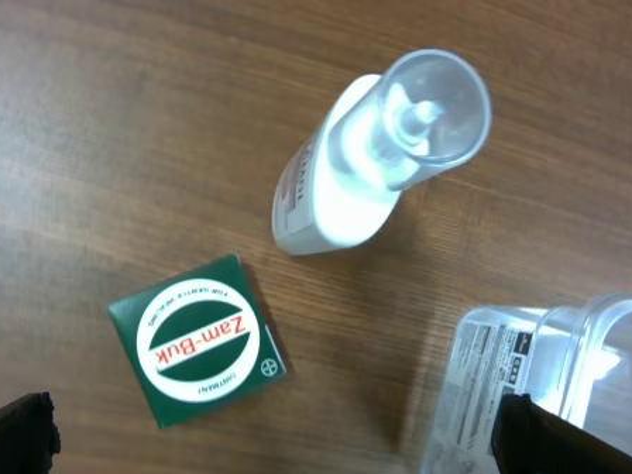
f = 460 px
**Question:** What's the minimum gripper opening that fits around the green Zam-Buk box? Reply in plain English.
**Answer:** Edge to edge, the green Zam-Buk box spans 62 mm.

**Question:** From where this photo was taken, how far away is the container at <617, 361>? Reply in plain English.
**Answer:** From the viewpoint of this photo, the container at <617, 361> is 278 mm away.

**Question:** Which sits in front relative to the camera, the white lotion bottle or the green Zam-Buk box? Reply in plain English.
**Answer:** Between the white lotion bottle and the green Zam-Buk box, the one more in the foreground is the white lotion bottle.

